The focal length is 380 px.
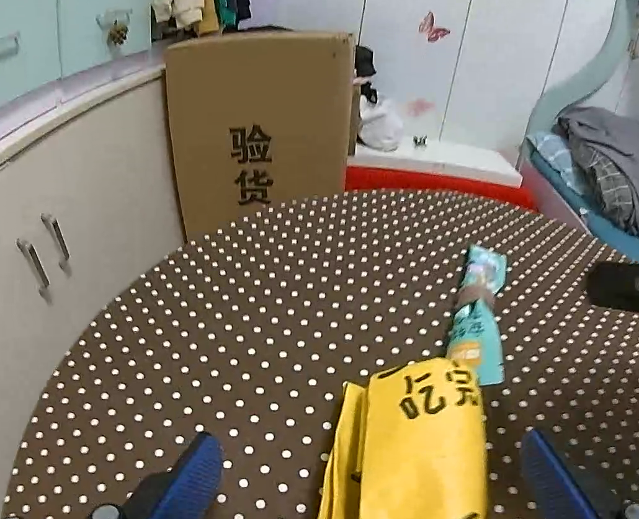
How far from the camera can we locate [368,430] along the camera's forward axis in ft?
0.414

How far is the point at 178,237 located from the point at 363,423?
1044mm

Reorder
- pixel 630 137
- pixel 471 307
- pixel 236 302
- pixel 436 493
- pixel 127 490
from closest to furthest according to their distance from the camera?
pixel 436 493, pixel 127 490, pixel 471 307, pixel 236 302, pixel 630 137

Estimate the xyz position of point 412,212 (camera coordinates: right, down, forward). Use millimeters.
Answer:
(81, -43, 331)

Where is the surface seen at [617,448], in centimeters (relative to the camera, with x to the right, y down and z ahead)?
(16.2, 9.7, 14.2)

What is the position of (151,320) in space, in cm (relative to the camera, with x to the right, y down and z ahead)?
(-10.7, 3.4, 22.2)

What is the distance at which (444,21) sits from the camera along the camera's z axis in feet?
4.138

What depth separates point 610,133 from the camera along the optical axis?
1102 mm

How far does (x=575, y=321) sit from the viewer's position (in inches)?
8.80

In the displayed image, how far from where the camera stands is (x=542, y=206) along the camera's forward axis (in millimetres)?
1322

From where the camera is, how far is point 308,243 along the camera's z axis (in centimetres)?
28.6

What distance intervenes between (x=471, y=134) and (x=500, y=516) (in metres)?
1.665

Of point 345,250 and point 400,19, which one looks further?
point 400,19

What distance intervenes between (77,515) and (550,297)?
0.324 metres

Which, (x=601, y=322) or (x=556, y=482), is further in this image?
(x=601, y=322)

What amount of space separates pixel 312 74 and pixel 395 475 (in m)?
0.857

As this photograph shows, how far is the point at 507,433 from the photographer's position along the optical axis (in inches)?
6.20

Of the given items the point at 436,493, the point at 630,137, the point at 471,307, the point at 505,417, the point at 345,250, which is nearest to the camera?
the point at 436,493

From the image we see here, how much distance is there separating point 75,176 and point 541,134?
1652mm

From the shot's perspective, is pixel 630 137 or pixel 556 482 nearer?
pixel 556 482

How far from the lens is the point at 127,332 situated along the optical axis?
21.2 cm

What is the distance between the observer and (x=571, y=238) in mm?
318

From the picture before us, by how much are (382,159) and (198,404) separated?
49.63 inches
